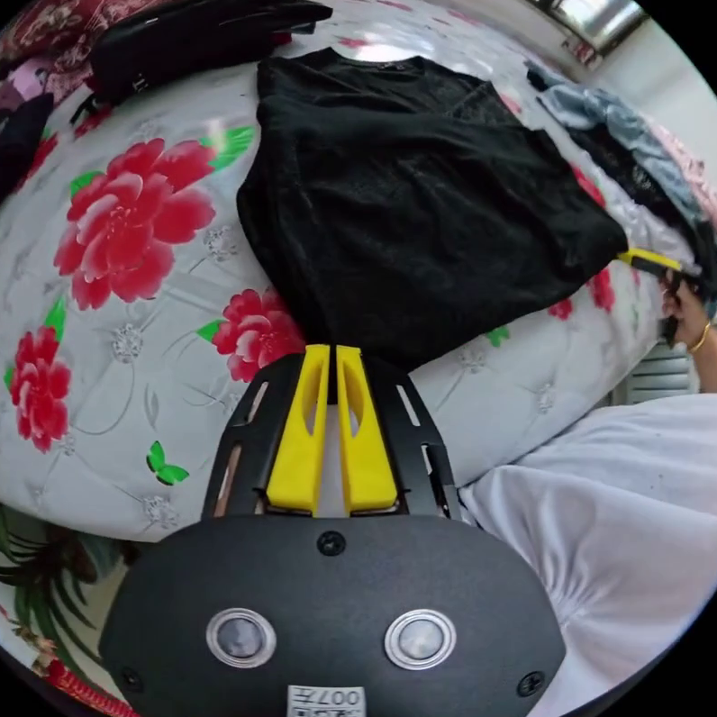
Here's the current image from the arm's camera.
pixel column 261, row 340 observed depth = 7.0 inches
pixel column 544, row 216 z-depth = 9.8 inches
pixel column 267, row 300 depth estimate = 7.1 inches
